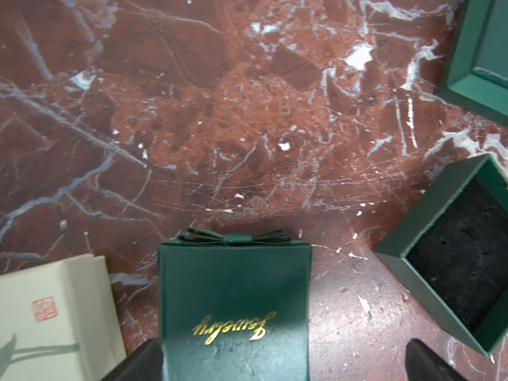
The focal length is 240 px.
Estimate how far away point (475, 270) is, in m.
0.158
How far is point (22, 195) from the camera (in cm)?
13.8
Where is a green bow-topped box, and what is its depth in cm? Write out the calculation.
Pixel: (233, 281)
Endpoints: (159, 319), (307, 320)
Size in the image = √((307 − 159)² + (320 − 319)²) = 148 px
True size ≈ 8.0 cm
Depth = focal length × true size / size in the image = 240 × 8.0 / 148 = 13.0 cm
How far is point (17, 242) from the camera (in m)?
0.138
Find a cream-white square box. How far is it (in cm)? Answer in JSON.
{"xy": [30, 332], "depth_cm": 10.5}
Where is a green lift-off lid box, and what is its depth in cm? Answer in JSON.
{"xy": [469, 252], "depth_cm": 15.8}
